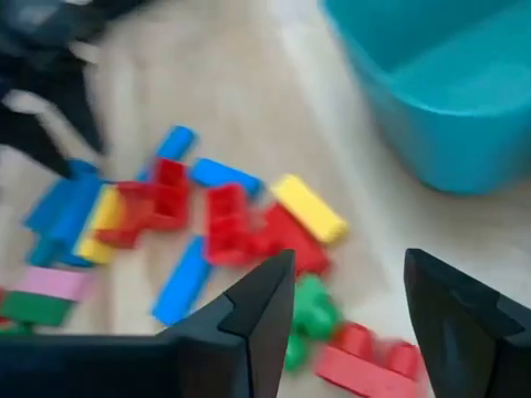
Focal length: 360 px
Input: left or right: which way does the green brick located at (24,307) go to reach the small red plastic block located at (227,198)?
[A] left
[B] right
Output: B
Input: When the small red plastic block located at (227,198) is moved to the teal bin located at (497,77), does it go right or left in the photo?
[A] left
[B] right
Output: B
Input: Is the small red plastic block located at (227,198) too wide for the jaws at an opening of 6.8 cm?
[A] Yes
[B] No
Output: B
